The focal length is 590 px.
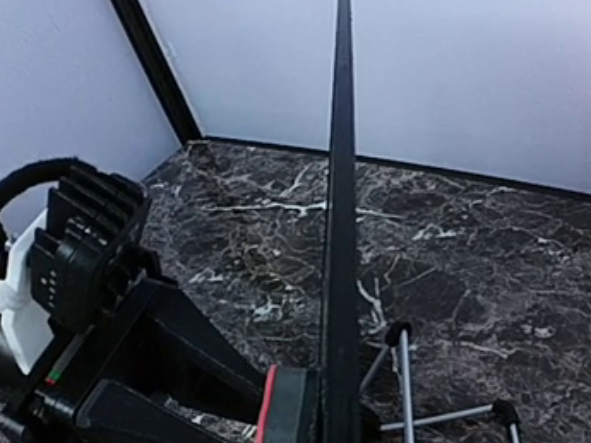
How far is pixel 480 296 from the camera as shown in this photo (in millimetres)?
487

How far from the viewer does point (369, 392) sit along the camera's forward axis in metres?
0.449

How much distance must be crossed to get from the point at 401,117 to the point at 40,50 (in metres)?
0.532

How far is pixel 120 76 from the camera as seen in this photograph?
0.902 m

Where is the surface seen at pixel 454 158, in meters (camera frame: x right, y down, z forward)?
(0.184, -0.075, 0.662)

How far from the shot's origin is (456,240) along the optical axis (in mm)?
555

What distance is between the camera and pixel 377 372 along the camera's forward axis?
0.464 m

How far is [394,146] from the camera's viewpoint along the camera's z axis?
2.344 ft

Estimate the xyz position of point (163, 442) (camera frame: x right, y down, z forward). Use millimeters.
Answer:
(-48, 78, 196)

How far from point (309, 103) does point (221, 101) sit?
0.192 m

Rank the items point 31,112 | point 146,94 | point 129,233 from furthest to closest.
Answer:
1. point 146,94
2. point 31,112
3. point 129,233

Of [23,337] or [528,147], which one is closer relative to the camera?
[23,337]

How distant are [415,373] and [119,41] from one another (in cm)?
71.0

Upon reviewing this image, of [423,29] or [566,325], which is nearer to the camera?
[566,325]

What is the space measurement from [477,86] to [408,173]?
138 millimetres

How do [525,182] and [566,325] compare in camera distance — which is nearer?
[566,325]

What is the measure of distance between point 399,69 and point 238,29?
0.821ft

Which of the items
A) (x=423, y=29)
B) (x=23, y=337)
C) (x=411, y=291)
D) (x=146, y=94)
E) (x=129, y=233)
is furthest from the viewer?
(x=146, y=94)

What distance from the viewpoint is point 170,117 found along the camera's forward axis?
0.972 metres

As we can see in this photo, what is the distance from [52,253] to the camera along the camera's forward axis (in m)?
0.156

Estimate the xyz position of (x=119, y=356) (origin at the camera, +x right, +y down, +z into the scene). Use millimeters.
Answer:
(-69, 51, 216)

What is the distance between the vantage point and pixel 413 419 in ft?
1.353

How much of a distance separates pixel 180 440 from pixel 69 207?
95 millimetres
